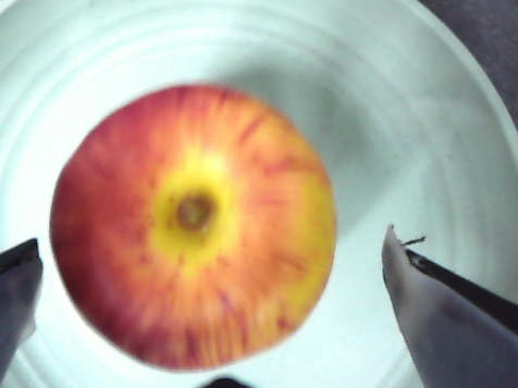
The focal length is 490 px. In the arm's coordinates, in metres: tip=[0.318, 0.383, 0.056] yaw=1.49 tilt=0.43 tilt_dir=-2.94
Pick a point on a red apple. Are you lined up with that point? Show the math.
Red apple: pixel (193, 226)
Going straight down, the gripper lands at: (217, 252)
Gap right in the picture ≈ -0.002 m
Gap up in the picture ≈ 0.010 m
Picture right, in the arm's axes = (cos(yaw), sin(yaw)) = (cos(1.49), sin(1.49)) = (0.081, 0.997)
Picture up, in the arm's axes = (-sin(yaw), cos(yaw)) = (-0.997, 0.081)
Move = gap right × picture right + gap up × picture up = -0.002 × (0.081, 0.997) + 0.010 × (-0.997, 0.081) = (-0.010, -0.001) m
Target = tip + move = (0.318, 0.383) + (-0.010, -0.001) = (0.308, 0.382) m
Length of the move = √((-0.010)² + (-0.001)²) = 0.010 m
Lined up (within 0.02 m)? 0.010 < 0.02, so yes
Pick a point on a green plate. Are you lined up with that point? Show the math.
Green plate: pixel (188, 8)
Going straight down, the gripper lands at: (217, 252)
Gap right in the picture ≈ -0.014 m
Gap up in the picture ≈ 0.079 m
Picture right, in the arm's axes = (cos(yaw), sin(yaw)) = (cos(1.49), sin(1.49)) = (0.081, 0.997)
Picture up, in the arm's axes = (-sin(yaw), cos(yaw)) = (-0.997, 0.081)
Move = gap right × picture right + gap up × picture up = -0.014 × (0.081, 0.997) + 0.079 × (-0.997, 0.081) = (-0.080, -0.008) m
Target = tip + move = (0.318, 0.383) + (-0.080, -0.008) = (0.238, 0.375) m
Length of the move = √((-0.080)² + (-0.008)²) = 0.080 m
Lined up (within 0.02 m)? 0.080 ≥ 0.02, so no
